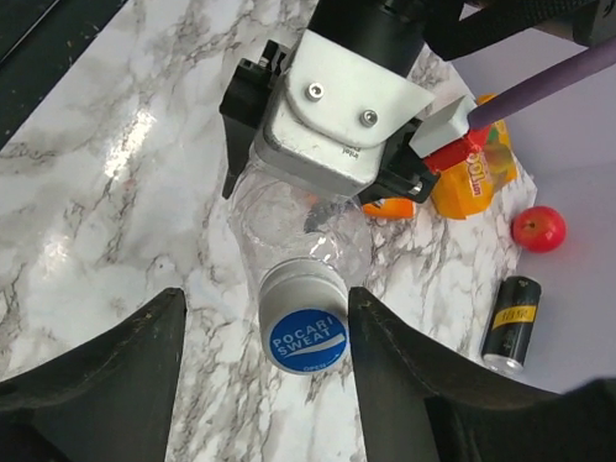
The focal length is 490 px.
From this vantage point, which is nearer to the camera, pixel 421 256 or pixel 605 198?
pixel 421 256

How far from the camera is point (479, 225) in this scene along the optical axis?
30.58 inches

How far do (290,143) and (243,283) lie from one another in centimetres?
34.2

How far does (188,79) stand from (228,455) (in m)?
0.361

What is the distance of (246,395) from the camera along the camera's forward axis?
475mm

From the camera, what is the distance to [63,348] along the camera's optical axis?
0.368 metres

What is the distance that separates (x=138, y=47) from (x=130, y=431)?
410 mm

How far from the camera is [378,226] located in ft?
2.031

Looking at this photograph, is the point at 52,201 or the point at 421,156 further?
the point at 52,201

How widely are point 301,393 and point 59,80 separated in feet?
1.247

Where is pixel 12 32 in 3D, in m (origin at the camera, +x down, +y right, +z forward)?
(-0.153, -0.228, 0.362)

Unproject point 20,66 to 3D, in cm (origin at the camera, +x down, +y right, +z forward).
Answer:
(-12.9, -22.4, 36.6)

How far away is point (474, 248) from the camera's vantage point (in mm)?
764

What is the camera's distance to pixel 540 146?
2.900ft

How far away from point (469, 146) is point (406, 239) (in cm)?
51.3

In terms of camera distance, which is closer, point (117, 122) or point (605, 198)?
point (117, 122)

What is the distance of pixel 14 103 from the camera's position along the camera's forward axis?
1.186 feet

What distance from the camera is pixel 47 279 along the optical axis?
0.365m

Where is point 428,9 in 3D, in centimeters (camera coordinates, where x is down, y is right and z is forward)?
(-9.7, 5.3, 21.4)

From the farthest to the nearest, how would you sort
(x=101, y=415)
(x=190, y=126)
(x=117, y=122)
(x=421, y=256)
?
(x=421, y=256) → (x=190, y=126) → (x=117, y=122) → (x=101, y=415)

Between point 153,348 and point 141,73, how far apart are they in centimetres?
37.7

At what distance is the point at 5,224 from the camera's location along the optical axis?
0.348 meters

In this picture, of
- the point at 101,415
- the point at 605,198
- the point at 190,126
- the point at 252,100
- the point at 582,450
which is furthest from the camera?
the point at 605,198
